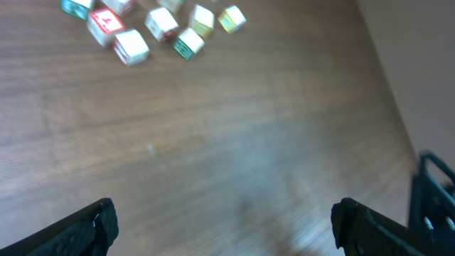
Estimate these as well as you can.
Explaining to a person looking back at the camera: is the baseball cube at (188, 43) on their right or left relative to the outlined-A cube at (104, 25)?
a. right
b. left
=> b. left
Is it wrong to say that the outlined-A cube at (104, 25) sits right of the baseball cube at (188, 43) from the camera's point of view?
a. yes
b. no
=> a. yes
